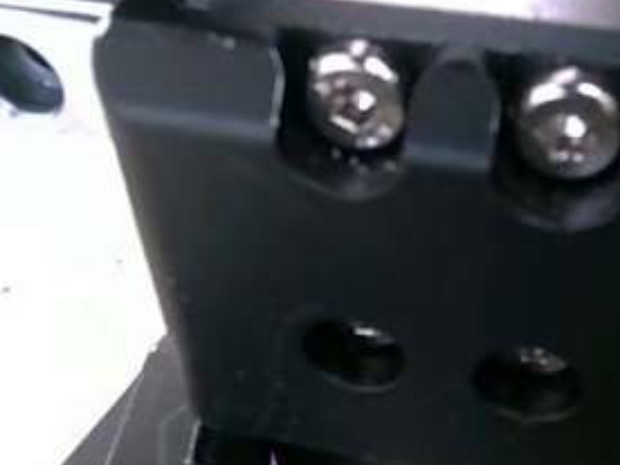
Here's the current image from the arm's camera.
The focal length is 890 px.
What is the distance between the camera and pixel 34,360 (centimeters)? 11.4
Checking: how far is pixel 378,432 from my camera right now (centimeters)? 6.0
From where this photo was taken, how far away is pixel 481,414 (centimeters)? 5.7
